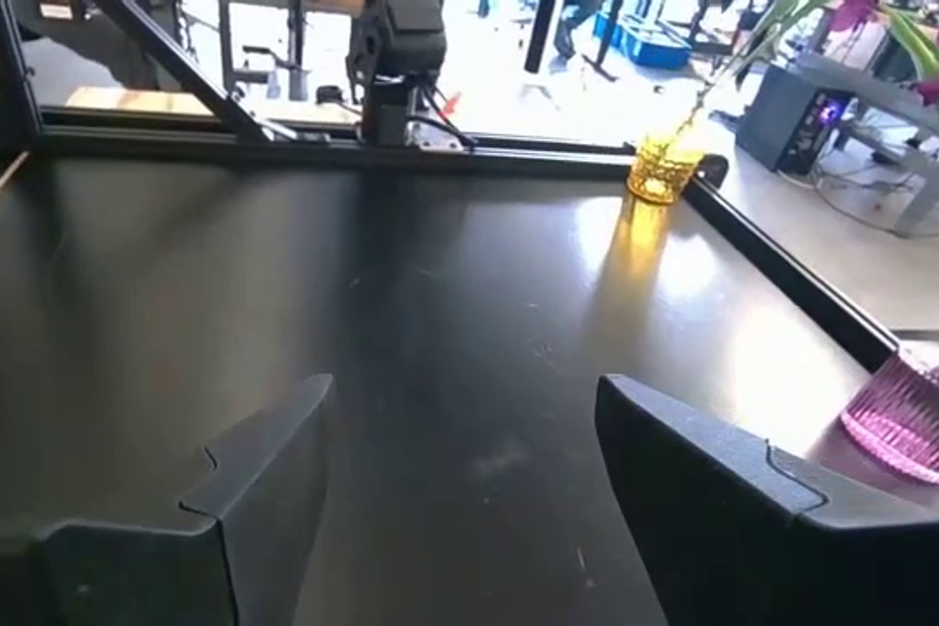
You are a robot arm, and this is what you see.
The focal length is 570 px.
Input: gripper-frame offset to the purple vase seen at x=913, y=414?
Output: Right 29.8 cm / down 13.0 cm / forward 21.2 cm
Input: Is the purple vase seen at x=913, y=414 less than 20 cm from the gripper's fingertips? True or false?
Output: False
